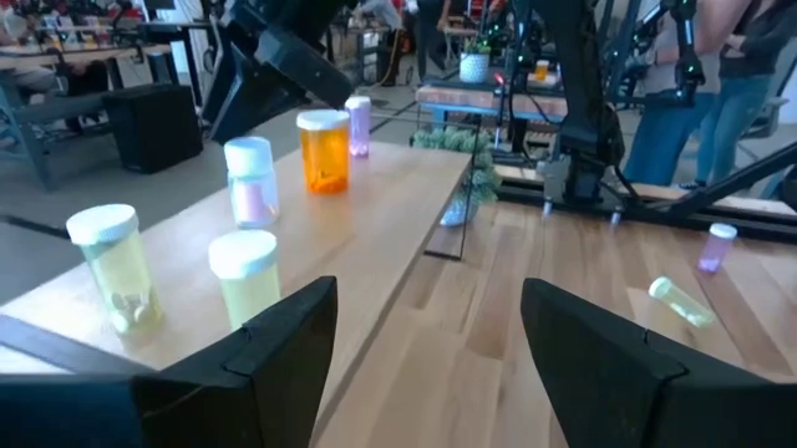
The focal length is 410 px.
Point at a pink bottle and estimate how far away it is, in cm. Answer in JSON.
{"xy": [720, 232], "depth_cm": 50.4}
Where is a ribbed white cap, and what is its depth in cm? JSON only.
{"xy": [101, 224], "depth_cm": 18.1}
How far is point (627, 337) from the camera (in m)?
0.07
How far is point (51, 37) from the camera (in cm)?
304.8
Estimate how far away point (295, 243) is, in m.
0.29
